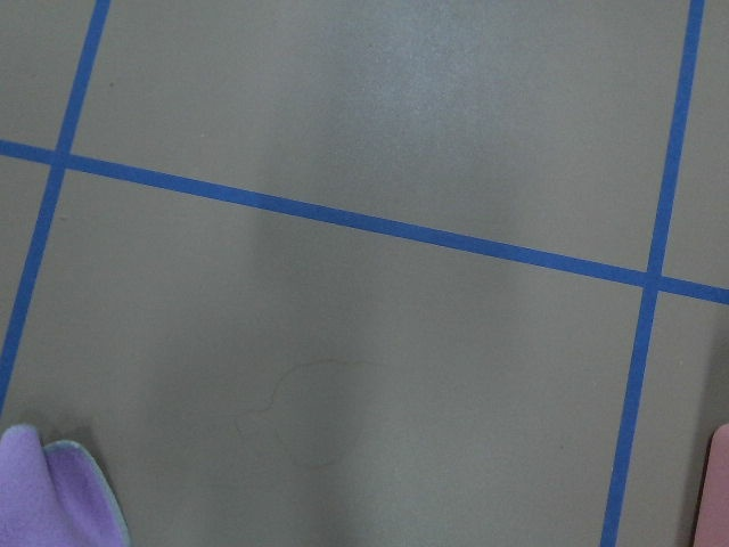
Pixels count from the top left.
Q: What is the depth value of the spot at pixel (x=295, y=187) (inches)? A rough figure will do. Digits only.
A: 14
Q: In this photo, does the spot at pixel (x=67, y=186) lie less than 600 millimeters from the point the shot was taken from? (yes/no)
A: Yes
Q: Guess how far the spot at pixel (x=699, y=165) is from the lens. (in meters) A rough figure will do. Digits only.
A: 0.35
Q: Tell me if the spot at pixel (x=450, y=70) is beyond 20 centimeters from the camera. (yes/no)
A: Yes
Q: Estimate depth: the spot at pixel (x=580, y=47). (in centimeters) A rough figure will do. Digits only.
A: 36
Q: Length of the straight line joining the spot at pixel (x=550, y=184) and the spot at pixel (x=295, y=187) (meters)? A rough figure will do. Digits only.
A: 0.17
